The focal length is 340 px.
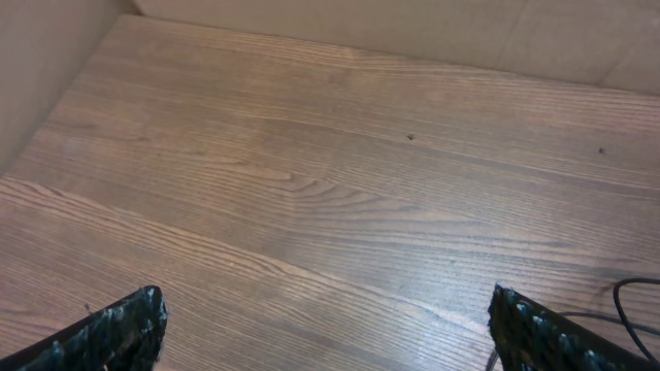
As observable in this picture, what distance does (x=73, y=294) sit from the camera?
0.45 m

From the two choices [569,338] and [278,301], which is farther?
[278,301]

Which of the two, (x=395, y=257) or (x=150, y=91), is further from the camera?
(x=150, y=91)

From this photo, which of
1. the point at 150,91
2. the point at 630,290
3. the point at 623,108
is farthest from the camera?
the point at 150,91

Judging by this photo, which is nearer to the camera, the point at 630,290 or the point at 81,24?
the point at 630,290

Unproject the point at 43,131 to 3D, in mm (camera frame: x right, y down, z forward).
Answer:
(-498, -96, 574)

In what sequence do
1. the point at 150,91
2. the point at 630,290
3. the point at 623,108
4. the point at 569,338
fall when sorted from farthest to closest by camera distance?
the point at 150,91
the point at 623,108
the point at 630,290
the point at 569,338

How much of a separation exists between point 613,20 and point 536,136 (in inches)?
6.29

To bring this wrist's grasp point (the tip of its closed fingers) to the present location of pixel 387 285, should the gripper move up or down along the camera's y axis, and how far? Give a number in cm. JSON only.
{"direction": "down", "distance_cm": 8.9}

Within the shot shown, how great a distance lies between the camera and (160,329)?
9.3 cm

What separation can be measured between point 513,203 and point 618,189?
13.6cm

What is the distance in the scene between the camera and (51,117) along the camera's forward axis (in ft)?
1.92

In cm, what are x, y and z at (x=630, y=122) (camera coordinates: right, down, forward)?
(42.2, -9.1, 46.8)

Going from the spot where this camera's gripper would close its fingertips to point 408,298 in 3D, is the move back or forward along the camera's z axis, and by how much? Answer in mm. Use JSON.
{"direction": "forward", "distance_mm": 311}

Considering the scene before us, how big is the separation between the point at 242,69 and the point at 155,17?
251 millimetres

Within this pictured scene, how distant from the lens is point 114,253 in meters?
0.47

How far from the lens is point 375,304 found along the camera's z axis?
1.335ft

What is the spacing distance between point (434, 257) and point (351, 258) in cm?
10.5

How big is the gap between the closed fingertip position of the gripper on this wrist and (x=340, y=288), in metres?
0.34

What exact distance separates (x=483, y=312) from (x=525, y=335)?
0.36 meters

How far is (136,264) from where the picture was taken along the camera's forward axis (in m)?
0.46

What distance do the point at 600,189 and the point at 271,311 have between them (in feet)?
1.49

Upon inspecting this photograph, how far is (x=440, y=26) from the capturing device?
494 mm

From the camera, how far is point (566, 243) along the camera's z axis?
1.351 feet

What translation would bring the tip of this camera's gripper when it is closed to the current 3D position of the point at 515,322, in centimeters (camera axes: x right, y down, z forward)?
(4.7, 0.0, -1.2)

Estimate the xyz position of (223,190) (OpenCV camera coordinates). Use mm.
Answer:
(-159, 5, 492)

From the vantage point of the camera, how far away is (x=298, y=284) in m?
0.43
